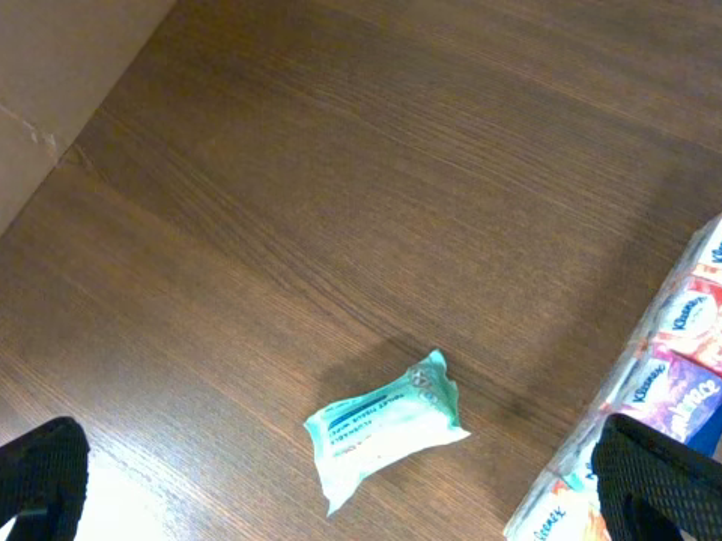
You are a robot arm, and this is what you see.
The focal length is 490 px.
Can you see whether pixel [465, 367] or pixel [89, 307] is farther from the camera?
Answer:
Pixel [89, 307]
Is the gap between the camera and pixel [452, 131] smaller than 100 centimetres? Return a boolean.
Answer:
True
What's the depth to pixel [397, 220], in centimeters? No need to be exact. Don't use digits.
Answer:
Forty-three centimetres
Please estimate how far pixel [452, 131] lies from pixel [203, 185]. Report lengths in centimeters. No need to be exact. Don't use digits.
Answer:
Twenty-four centimetres
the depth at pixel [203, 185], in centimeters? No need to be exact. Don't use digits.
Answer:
Forty-eight centimetres
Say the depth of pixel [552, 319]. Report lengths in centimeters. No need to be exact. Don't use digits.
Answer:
Thirty-eight centimetres
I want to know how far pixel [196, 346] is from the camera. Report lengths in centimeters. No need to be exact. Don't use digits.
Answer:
Forty-three centimetres
